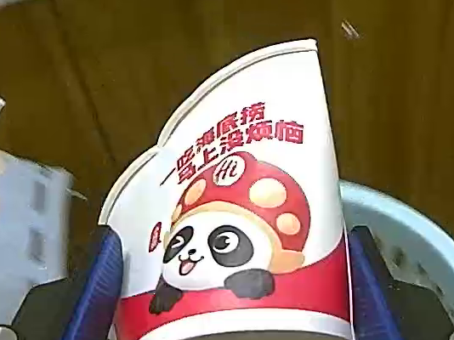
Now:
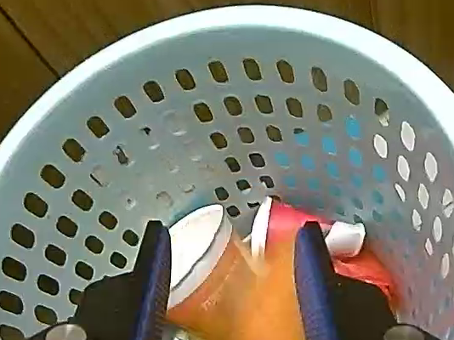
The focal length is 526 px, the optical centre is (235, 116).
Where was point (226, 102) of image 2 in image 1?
hidden
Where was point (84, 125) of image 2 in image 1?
hidden
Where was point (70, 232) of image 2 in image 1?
hidden
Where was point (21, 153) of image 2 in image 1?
hidden
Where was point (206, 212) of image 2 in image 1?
hidden
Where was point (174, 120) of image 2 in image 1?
hidden
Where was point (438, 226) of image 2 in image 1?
out of view
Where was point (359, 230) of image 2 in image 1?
out of view
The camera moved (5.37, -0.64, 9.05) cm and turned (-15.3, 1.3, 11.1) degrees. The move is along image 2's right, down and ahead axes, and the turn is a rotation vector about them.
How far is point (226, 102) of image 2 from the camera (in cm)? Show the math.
In image 1: hidden, so can't triangulate
Depth by eye ≈ 32.9 cm
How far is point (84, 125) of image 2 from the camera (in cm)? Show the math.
In image 1: hidden, so can't triangulate
Depth by eye ≈ 30.7 cm
